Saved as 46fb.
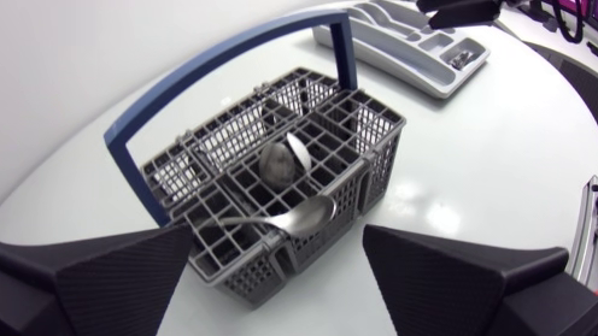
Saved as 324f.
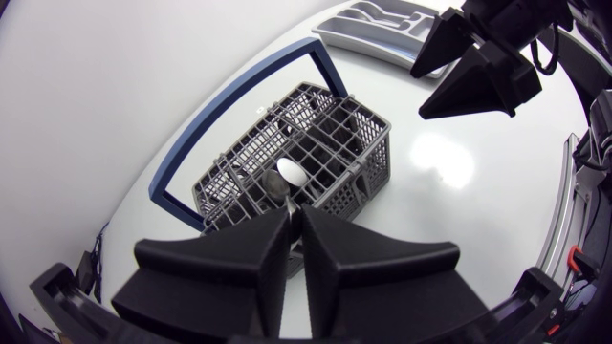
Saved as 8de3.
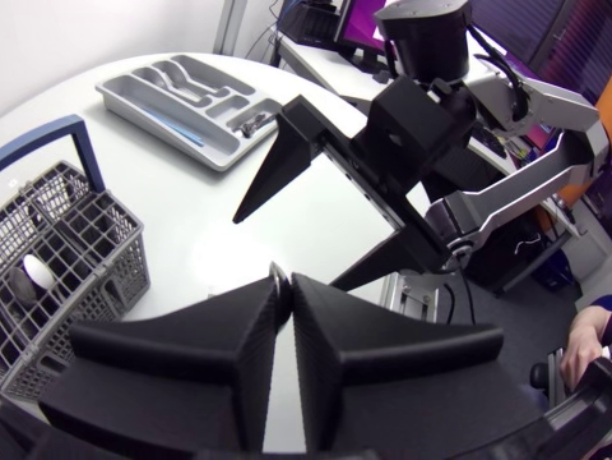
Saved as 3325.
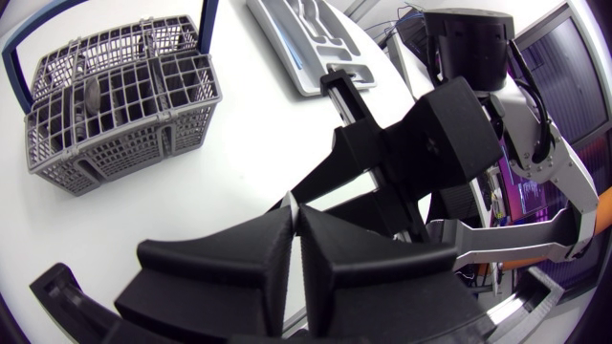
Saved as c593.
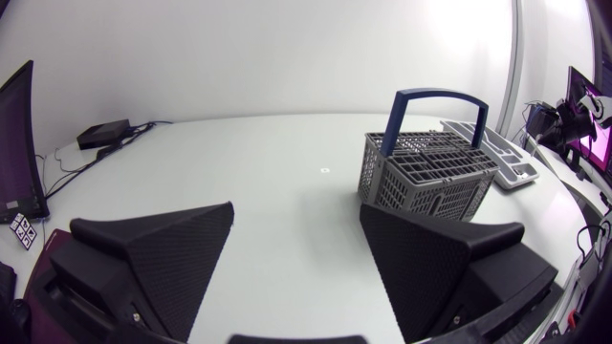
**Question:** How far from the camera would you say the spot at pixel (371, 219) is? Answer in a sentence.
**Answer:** I'd estimate 0.105 m.

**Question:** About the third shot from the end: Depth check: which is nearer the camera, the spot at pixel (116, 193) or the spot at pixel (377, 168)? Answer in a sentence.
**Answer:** That's the spot at pixel (377, 168).

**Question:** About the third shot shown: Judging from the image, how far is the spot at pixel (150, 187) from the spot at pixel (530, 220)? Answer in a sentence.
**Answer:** The distance is about 1.780 m.

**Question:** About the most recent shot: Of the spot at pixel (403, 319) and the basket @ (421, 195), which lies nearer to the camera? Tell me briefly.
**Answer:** Should be the spot at pixel (403, 319).

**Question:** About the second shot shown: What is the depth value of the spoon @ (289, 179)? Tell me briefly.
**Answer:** About 0.192 m from the camera.

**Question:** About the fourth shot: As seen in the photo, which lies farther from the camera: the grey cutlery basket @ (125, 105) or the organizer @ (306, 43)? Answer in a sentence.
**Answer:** The farther one is the organizer.

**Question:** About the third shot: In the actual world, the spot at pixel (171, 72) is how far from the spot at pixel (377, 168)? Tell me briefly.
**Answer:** Looks like 0.643 m.

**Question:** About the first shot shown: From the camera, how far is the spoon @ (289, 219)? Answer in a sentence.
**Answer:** The spoon @ (289, 219) sits about 0.179 m away.

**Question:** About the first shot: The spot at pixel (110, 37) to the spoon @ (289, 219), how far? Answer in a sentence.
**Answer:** That's roughly 0.613 m.

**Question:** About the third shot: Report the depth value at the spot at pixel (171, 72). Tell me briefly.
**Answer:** Depth: 0.576 m.

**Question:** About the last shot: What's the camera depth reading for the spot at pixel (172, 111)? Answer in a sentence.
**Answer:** The depth is 0.714 m.

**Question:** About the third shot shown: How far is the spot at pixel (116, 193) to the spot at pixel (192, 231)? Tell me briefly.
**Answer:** Best guess: 0.139 m.

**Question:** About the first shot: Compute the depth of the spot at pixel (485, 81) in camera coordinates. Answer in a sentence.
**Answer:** I'd say 0.451 m.

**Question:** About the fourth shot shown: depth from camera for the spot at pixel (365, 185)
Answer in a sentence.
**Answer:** Its depth is about 0.427 m.

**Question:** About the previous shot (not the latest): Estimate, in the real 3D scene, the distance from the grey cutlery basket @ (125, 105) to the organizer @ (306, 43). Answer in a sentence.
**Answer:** It comes to 0.409 m.

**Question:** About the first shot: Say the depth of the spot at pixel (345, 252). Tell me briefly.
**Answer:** Around 0.286 m.

